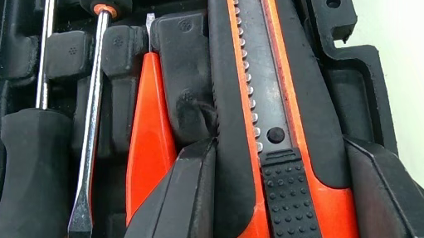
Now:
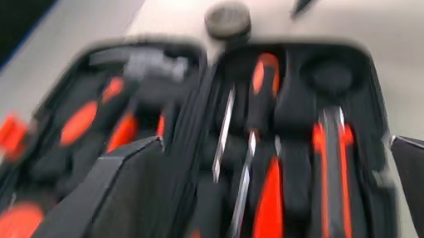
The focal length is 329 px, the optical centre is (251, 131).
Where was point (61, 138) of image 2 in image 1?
out of view
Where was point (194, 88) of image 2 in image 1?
out of view
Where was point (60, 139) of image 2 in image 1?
out of view
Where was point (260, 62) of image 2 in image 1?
out of view
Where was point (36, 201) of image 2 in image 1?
out of view
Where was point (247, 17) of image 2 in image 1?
out of view
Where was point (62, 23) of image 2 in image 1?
out of view
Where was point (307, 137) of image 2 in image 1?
out of view
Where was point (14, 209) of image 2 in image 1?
out of view
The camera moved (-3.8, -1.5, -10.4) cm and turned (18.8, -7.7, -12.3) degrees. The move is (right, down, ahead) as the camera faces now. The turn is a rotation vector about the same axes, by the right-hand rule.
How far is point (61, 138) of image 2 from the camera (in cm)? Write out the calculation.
Match in image 1: out of view, so can't triangulate
Depth by eye ~ 26.3 cm
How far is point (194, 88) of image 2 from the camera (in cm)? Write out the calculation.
Match in image 1: out of view, so can't triangulate
Depth by eye ~ 28.3 cm
